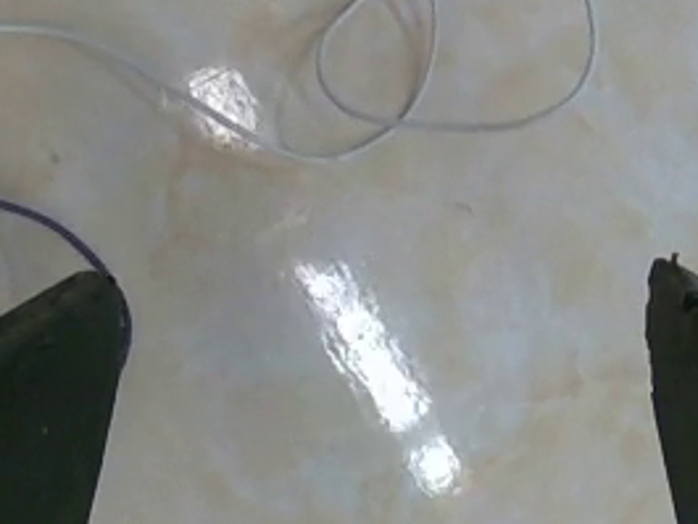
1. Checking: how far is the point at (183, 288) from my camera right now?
252 mm
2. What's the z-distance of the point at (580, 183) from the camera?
301 mm
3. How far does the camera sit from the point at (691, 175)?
318 mm
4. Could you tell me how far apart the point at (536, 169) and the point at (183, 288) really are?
108 mm
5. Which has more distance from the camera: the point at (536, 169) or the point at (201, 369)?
The point at (536, 169)
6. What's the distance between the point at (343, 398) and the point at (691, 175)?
134 mm
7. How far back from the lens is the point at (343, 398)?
269 mm
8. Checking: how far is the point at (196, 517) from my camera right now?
253 mm
